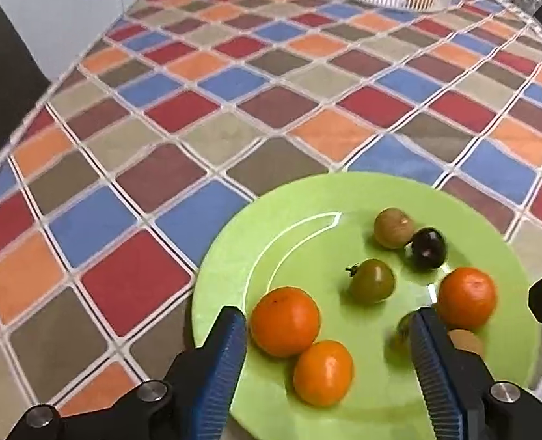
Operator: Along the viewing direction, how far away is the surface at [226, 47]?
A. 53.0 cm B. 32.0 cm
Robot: A. 53.0 cm
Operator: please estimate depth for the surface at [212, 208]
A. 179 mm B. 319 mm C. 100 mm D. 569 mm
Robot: B. 319 mm
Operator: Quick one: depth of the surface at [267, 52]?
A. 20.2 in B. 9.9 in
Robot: A. 20.2 in
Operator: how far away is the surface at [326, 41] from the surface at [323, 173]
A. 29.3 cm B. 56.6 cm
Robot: A. 29.3 cm
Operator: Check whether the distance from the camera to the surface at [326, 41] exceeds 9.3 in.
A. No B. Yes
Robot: B. Yes
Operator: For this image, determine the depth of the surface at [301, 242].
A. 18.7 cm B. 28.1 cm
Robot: B. 28.1 cm
